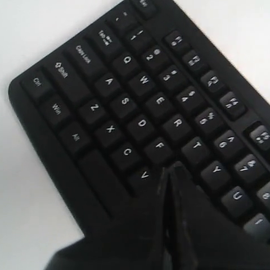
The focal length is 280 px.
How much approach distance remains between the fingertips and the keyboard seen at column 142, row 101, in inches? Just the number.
3.1
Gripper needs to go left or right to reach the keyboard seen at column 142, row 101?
left
